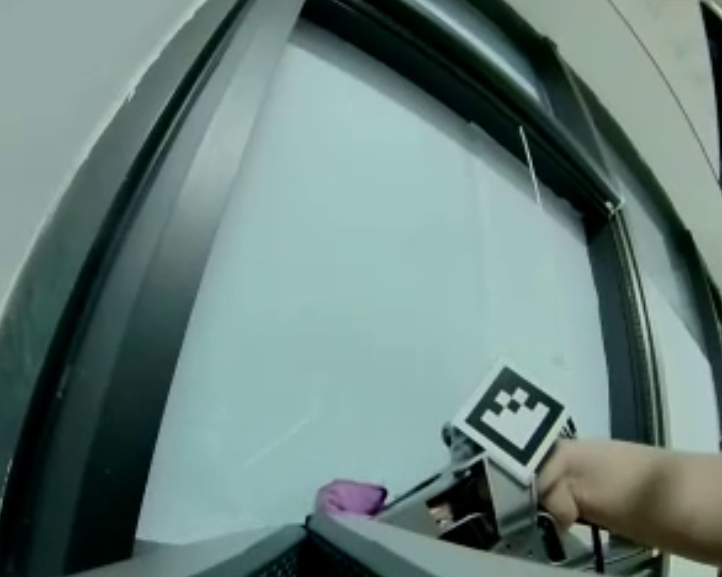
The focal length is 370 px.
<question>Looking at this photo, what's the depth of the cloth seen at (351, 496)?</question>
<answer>~27.9 cm</answer>
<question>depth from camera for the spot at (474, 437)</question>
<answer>~23.2 cm</answer>
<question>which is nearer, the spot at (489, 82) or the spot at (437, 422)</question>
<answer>the spot at (437, 422)</answer>
